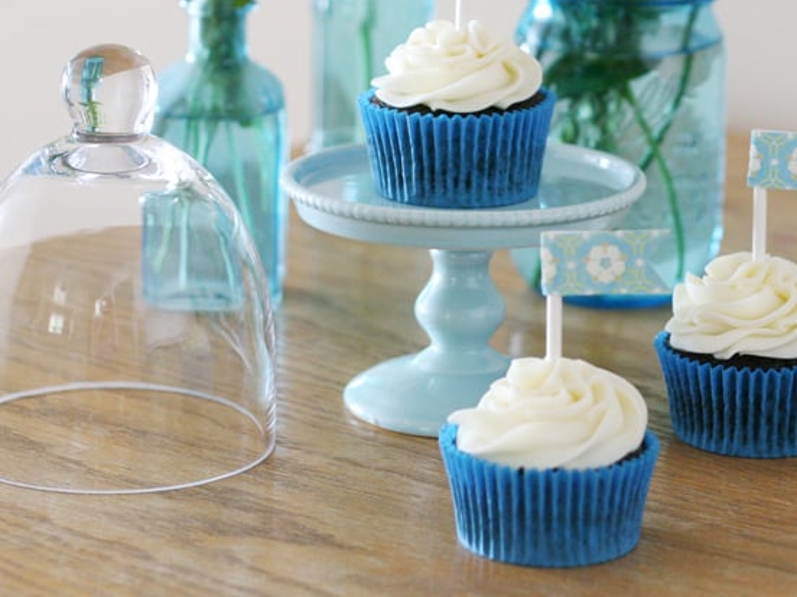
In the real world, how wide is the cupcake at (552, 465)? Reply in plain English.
About 0.068 m across.
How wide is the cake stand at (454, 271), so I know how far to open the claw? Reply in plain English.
Close to 0.128 m.
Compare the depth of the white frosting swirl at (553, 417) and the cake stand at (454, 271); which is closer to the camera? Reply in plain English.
The white frosting swirl is the nearer one.
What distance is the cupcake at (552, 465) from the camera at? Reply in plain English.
It's roughly 0.816 m from the lens.
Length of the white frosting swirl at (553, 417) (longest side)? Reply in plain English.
Around 0.063 m long.
